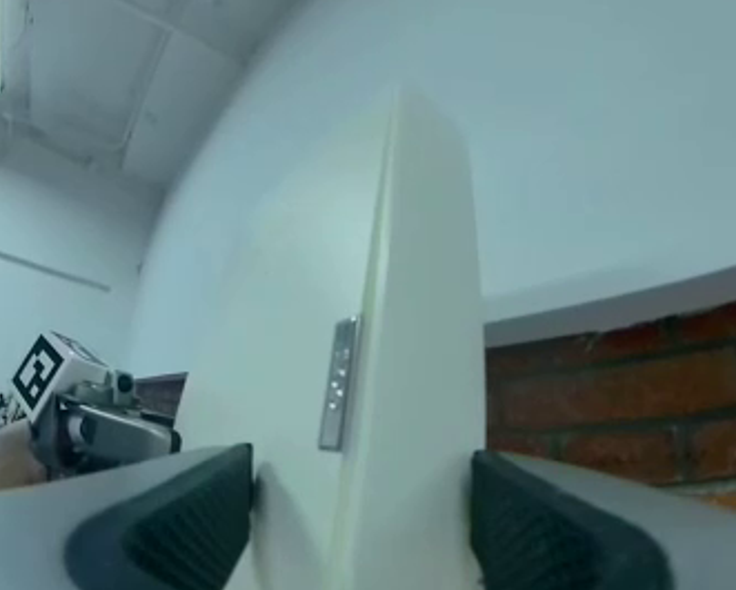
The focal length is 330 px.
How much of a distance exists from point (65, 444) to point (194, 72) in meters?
2.04

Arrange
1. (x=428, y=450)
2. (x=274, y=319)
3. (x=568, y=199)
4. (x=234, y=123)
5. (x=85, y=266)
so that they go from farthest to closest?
1. (x=85, y=266)
2. (x=234, y=123)
3. (x=568, y=199)
4. (x=274, y=319)
5. (x=428, y=450)

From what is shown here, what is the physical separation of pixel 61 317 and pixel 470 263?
109.03 inches

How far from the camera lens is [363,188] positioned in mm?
119

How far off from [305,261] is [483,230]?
18.1 centimetres

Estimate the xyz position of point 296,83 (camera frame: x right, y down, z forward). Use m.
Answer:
(-0.180, -0.541, 0.761)

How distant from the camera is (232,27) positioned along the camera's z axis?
1.32m

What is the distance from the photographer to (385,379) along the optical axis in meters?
0.09

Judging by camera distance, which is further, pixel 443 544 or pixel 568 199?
pixel 568 199

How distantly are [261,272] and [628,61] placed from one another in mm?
314

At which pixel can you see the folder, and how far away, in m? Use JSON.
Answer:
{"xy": [390, 446], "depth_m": 0.083}

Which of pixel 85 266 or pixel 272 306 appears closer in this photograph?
pixel 272 306

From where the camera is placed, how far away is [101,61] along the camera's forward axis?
1369 mm

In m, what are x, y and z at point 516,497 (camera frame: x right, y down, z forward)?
(0.036, 0.049, 0.071)

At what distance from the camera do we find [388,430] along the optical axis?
85mm

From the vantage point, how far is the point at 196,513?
6.6 centimetres

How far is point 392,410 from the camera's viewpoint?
0.09 meters

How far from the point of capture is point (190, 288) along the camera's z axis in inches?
35.43
